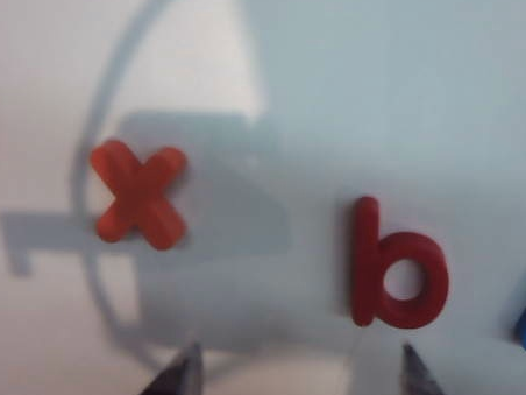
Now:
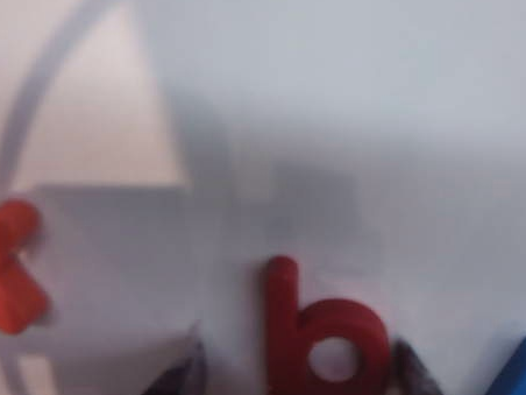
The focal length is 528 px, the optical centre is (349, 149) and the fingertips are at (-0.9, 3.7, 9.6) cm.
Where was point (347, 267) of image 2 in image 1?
[416, 207]
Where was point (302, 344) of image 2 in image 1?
[380, 268]
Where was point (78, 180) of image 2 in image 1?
[216, 134]
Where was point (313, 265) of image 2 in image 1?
[391, 203]
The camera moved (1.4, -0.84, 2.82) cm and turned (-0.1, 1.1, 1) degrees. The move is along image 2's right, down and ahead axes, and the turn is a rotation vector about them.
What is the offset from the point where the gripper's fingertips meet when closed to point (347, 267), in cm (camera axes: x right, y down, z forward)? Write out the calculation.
In image 1: (416, 207)
Lens distortion: small
With the camera's turn undone = (416, 207) rotated by (0.1, -1.1, -1) degrees = (407, 205)
Shift in y = 205 - 267 = -62 px
Pixels from centre = 205 - 149 = 56 px
Depth = (focal length × move down - pixels from centre × move ahead) / shift = (528 × (-0.84) - 56 × 2.82) / (-62) = (-443.52 - 157.92) / (-62) = -601.44 / (-62) = 9.7 cm
Right of the camera = (x - centre x) × depth / focal length = (347 - 349) × 9.7 / 528 = 0.0 cm
Down from the camera = (y - centre y) × depth / focal length = (267 - 149) × 9.7 / 528 = 2.2 cm
From the fingertips = (right, down, depth) - fingertips = (0.0, 2.2, 9.7) - (-0.9, 3.7, 9.6) = (0.9, -1.5, 0.1) cm
Between the fingers? maybe
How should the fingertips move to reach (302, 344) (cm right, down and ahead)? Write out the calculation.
In image 1: (380, 268)
Lens distortion: small
With the camera's turn undone = (380, 268) rotated by (0.1, -1.1, -1) degrees = (372, 266)
Shift in y = 266 - 344 = -78 px
Pixels from centre = 266 - 149 = 117 px
Depth = (focal length × move down - pixels from centre × move ahead) / shift = (528 × (-0.84) - 117 × 2.82) / (-78) = (-443.52 - 329.94) / (-78) = -773.46 / (-78) = 9.9 cm
Right of the camera = (x - centre x) × depth / focal length = (302 - 349) × 9.9 / 528 = -0.9 cm
Down from the camera = (y - centre y) × depth / focal length = (344 - 149) × 9.9 / 528 = 3.7 cm
From the fingertips = (right, down, depth) - fingertips = (-0.9, 3.7, 9.9) - (-0.9, 3.7, 9.6) = (0.0, 0.0, 0.3) cm
Between the fingers? yes
